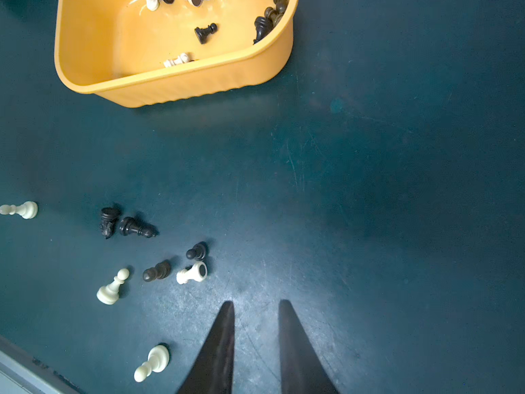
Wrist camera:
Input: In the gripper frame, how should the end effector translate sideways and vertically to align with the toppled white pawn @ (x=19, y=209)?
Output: left: 297 millimetres, down: 68 millimetres
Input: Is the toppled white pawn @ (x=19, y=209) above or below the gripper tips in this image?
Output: above
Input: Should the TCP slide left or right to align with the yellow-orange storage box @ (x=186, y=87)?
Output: left
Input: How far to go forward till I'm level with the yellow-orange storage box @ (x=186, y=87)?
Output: 176 millimetres
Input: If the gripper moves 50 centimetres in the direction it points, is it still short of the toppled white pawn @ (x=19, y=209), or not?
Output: no
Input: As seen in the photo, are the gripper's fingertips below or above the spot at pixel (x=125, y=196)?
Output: below
